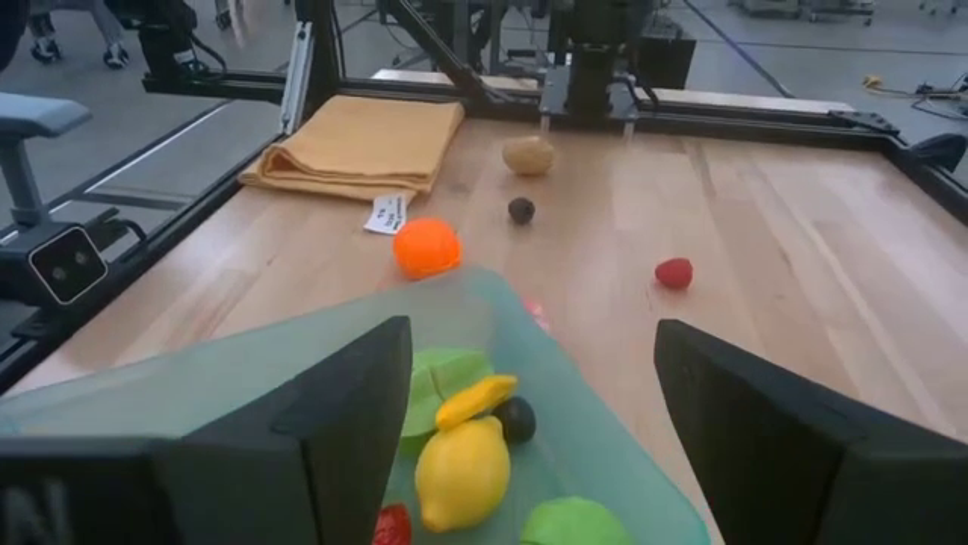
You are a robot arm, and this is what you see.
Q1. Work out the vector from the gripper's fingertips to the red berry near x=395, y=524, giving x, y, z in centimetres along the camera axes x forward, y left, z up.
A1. (9.5, 4.7, -8.9)

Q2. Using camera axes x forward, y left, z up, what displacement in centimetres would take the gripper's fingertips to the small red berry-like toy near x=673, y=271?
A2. (26.6, -13.7, 1.6)

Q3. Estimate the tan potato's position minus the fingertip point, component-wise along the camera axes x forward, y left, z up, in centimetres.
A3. (39.9, -3.9, 13.9)

